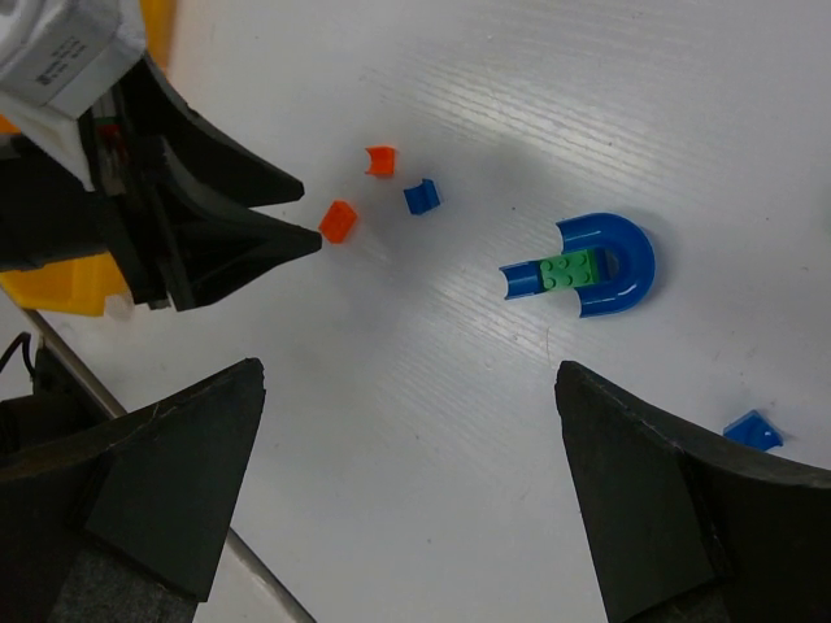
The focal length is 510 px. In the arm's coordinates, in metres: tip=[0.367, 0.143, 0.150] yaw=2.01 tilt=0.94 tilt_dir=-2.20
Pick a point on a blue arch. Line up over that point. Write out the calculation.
Blue arch: at (604, 266)
Spot straight below the gripper: (565, 325)
Error right in the picture ≈ 0.023 m
Error up in the picture ≈ 0.030 m
Picture right, in the arm's axes = (cos(yaw), sin(yaw)) = (cos(2.01), sin(2.01)) = (-0.425, 0.905)
Picture up, in the arm's axes = (-sin(yaw), cos(yaw)) = (-0.905, -0.425)
Move = error right × picture right + error up × picture up = 0.023 × (-0.425, 0.905) + 0.030 × (-0.905, -0.425) = (-0.037, 0.008) m
New position = tip + move = (0.367, 0.143) + (-0.037, 0.008) = (0.330, 0.151) m
Length of the move = √((-0.037)² + 0.008²) = 0.038 m
Already lined up (within 0.02 m)? 0.038 ≥ 0.02, so no
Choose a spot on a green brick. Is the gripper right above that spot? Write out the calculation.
Green brick: at (571, 270)
Spot straight below the gripper: (565, 325)
Error right in the picture ≈ 0.012 m
Error up in the picture ≈ 0.028 m
Picture right, in the arm's axes = (cos(yaw), sin(yaw)) = (cos(2.01), sin(2.01)) = (-0.425, 0.905)
Picture up, in the arm's axes = (-sin(yaw), cos(yaw)) = (-0.905, -0.425)
Move = error right × picture right + error up × picture up = 0.012 × (-0.425, 0.905) + 0.028 × (-0.905, -0.425) = (-0.030, -0.001) m
New position = tip + move = (0.367, 0.143) + (-0.030, -0.001) = (0.337, 0.142) m
Length of the move = √((-0.030)² + (-0.001)²) = 0.030 m
Lined up (within 0.02 m)? 0.030 ≥ 0.02, so no
